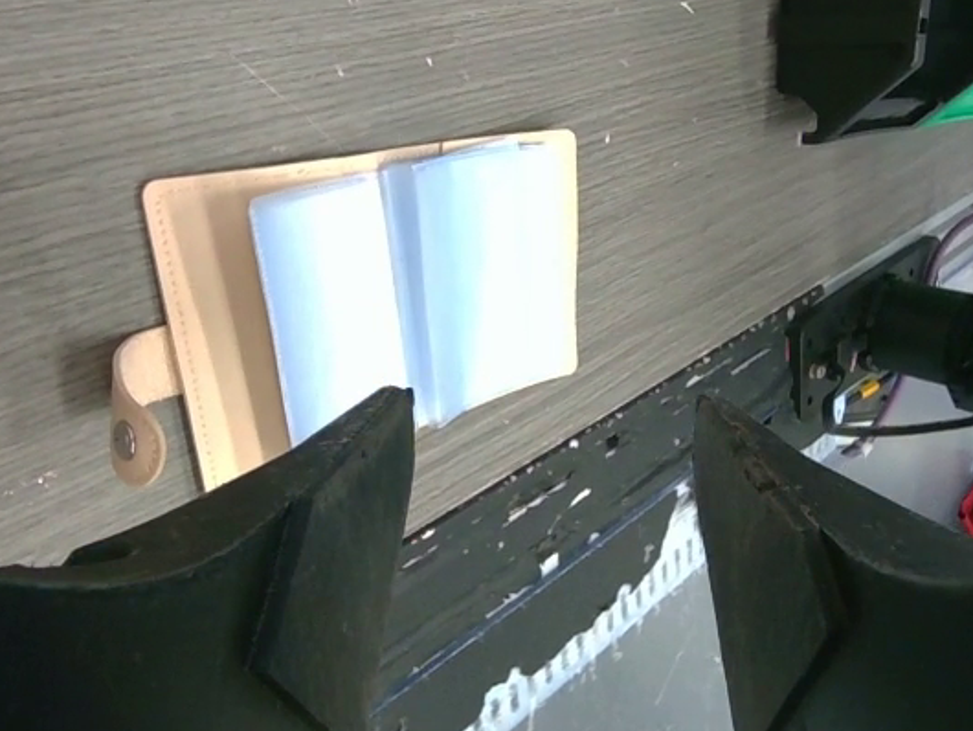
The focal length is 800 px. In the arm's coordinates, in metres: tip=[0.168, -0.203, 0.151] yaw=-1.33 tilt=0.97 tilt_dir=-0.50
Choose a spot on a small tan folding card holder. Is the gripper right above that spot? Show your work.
Small tan folding card holder: at (204, 359)
Spot straight below the gripper: (273, 309)
Gap right in the picture ≈ -0.014 m
Gap up in the picture ≈ -0.016 m
Picture right, in the arm's axes = (cos(yaw), sin(yaw)) = (cos(-1.33), sin(-1.33)) = (0.238, -0.971)
Picture up, in the arm's axes = (-sin(yaw), cos(yaw)) = (0.971, 0.238)
Move = gap right · picture right + gap up · picture up = -0.014 · (0.238, -0.971) + (-0.016) · (0.971, 0.238) = (-0.019, 0.010) m
Target = tip + move = (0.168, -0.203) + (-0.019, 0.010) = (0.149, -0.193) m
Distance to move = √((-0.019)² + 0.010²) = 0.021 m
Lined up (within 0.02 m)? 0.021 ≥ 0.02, so no
